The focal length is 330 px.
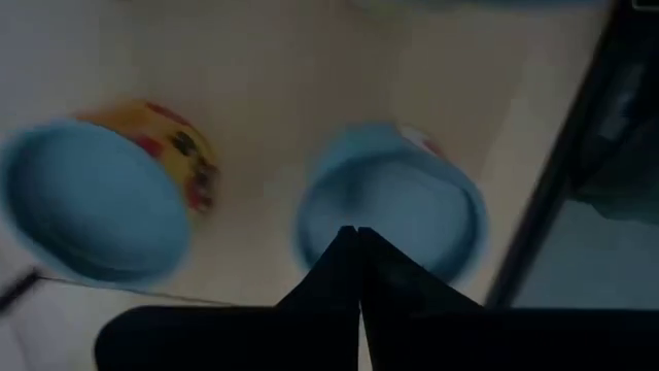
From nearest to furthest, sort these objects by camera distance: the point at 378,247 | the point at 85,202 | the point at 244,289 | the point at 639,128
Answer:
the point at 378,247
the point at 85,202
the point at 639,128
the point at 244,289

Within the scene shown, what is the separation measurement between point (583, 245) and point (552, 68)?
116 mm

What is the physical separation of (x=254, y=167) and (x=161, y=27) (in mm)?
78

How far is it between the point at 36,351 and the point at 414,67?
0.327 meters

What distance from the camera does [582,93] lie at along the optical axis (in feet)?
0.531

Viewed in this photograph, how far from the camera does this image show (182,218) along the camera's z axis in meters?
0.119

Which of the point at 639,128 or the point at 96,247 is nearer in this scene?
the point at 96,247

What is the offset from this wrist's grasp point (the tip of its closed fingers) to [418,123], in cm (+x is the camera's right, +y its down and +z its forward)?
(3.4, -5.3, 6.0)

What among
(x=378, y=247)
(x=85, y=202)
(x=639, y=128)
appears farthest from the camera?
(x=639, y=128)

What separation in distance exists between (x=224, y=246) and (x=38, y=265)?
0.413ft

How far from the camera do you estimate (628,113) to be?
0.508 ft

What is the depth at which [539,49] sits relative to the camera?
0.505 feet

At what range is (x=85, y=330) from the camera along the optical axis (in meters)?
0.237

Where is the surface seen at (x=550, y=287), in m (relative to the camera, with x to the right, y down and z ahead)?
(0.145, 0.065, 0.220)

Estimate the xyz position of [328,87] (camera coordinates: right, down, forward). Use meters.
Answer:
(-0.002, -0.050, 0.162)

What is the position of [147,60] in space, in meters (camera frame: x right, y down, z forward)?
(-0.089, -0.062, 0.159)

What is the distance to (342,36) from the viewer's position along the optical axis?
6.01 inches

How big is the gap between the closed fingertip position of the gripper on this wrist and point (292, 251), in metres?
0.102

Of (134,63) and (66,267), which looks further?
(134,63)

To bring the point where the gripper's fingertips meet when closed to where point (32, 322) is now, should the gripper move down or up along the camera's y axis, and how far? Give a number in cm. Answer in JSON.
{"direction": "down", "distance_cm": 7.5}

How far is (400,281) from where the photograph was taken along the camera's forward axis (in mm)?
69

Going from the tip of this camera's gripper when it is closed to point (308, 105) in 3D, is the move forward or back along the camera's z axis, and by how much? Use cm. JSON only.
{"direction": "forward", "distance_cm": 5.6}

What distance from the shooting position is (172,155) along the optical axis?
121mm

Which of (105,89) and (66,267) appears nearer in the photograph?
(66,267)

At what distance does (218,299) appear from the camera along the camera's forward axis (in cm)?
22.3

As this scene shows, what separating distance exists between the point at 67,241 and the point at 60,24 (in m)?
0.107

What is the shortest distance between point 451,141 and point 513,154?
0.112 ft
